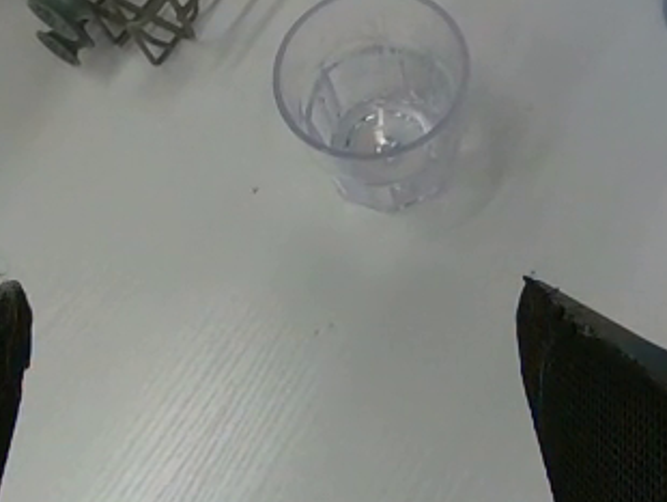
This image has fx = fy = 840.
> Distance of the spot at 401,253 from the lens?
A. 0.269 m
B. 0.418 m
B. 0.418 m
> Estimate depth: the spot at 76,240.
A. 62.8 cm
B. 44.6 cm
B. 44.6 cm
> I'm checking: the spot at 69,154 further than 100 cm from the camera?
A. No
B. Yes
A. No
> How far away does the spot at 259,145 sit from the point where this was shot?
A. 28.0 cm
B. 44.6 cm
B. 44.6 cm
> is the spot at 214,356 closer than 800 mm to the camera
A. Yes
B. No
A. Yes
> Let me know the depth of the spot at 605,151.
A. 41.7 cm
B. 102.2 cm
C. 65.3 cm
A. 41.7 cm
